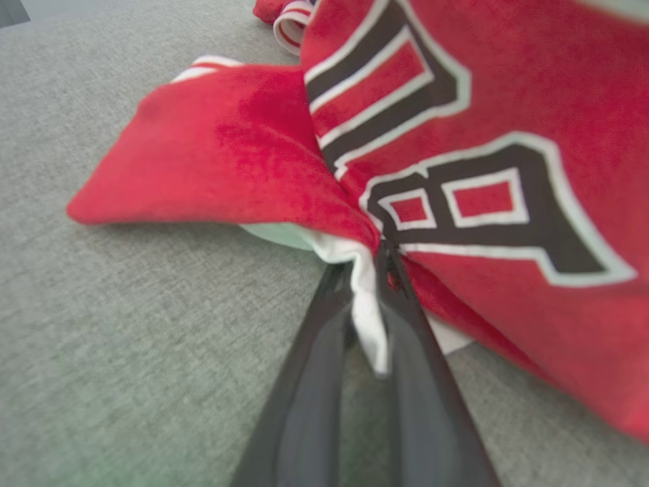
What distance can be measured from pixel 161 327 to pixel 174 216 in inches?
1.11

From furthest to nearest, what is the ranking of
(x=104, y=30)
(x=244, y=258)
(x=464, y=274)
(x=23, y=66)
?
(x=104, y=30)
(x=23, y=66)
(x=244, y=258)
(x=464, y=274)

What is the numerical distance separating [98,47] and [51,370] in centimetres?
15.3

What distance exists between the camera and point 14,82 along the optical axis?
139 mm

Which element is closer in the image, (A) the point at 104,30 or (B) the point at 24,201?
(B) the point at 24,201

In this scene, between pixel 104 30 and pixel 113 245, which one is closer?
pixel 113 245

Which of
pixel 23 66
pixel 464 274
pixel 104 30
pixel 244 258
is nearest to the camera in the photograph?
pixel 464 274

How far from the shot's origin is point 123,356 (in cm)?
8.1

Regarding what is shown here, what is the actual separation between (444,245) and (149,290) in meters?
0.075

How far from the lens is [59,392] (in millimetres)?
76

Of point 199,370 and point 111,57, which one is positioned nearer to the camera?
point 199,370

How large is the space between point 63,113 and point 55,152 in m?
0.023

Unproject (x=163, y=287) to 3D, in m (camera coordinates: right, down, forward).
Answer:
(-0.042, 0.011, 0.091)

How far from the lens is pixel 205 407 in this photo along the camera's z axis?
0.076 m

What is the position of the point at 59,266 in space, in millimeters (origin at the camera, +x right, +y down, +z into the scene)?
(-70, 6, 92)

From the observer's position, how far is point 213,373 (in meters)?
0.080

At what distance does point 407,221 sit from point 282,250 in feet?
0.124

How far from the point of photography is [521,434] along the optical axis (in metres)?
0.077

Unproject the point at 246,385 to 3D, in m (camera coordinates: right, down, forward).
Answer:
(-0.018, 0.033, 0.079)

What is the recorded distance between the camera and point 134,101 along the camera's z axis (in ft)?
0.436

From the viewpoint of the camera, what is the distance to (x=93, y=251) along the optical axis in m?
0.095

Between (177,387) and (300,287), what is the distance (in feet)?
0.120

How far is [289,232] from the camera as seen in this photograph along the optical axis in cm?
9.5
